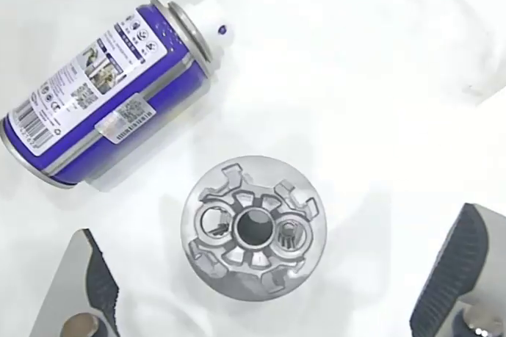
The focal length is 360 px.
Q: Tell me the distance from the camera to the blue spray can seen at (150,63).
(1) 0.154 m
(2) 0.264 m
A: 1
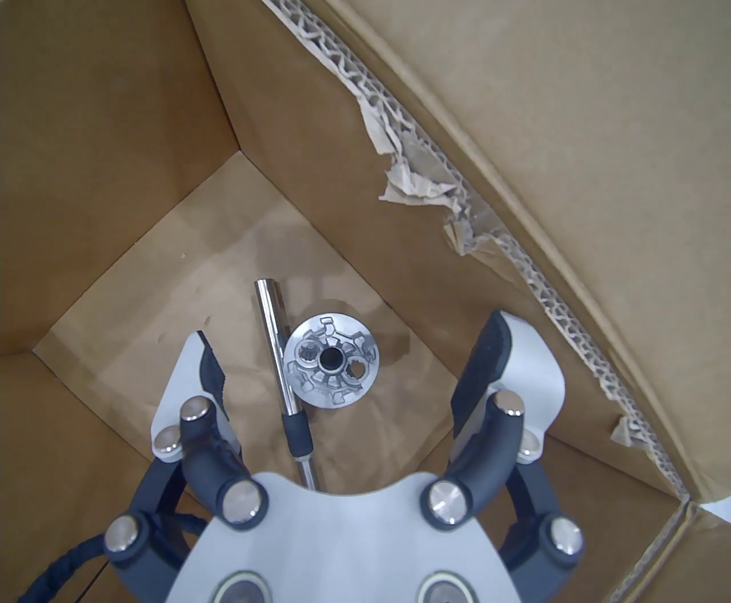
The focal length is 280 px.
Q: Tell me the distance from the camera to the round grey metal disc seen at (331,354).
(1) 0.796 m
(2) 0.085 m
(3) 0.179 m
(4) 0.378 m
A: 3
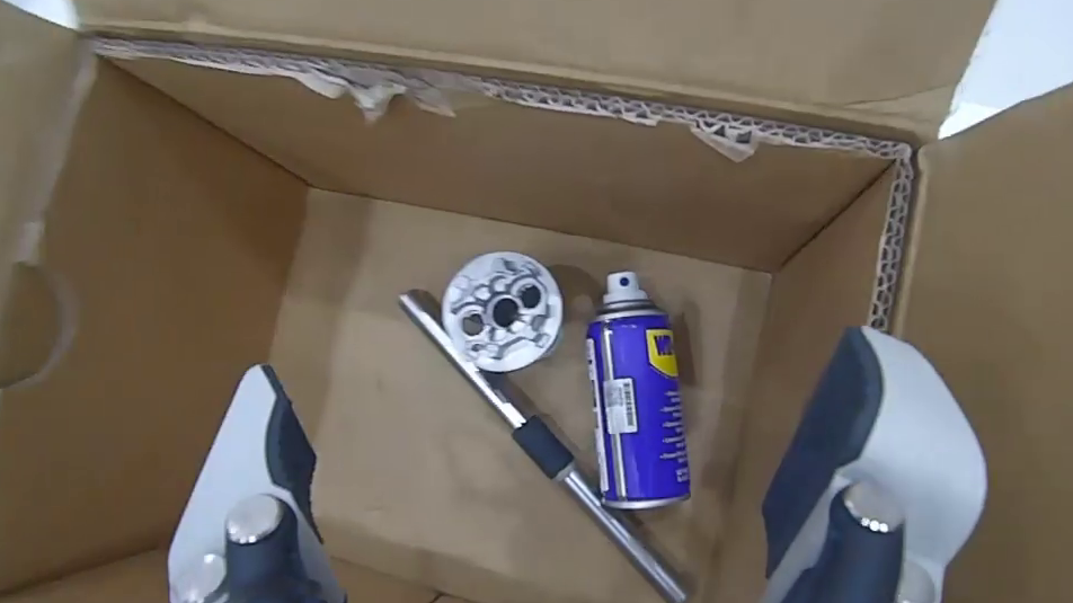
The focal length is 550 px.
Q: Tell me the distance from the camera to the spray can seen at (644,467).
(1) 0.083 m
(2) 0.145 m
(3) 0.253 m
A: 3
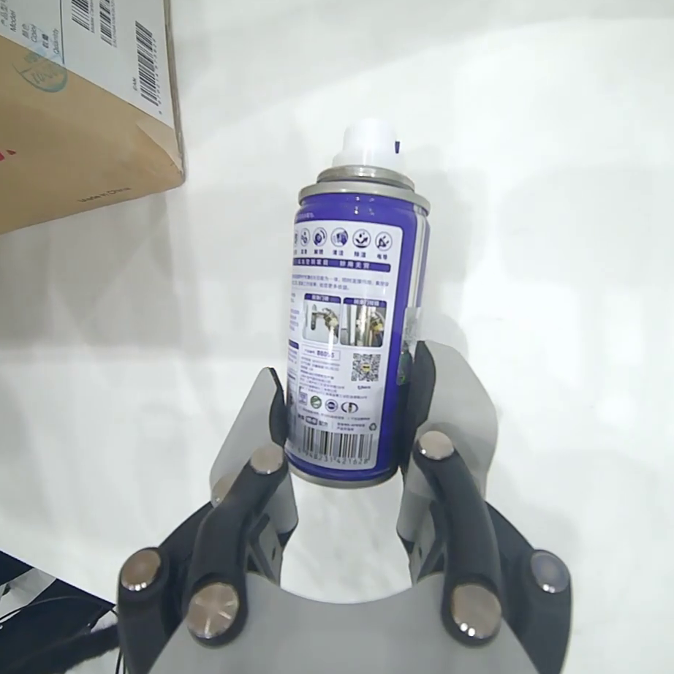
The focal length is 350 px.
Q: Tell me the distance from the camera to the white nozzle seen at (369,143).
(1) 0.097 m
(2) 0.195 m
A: 1
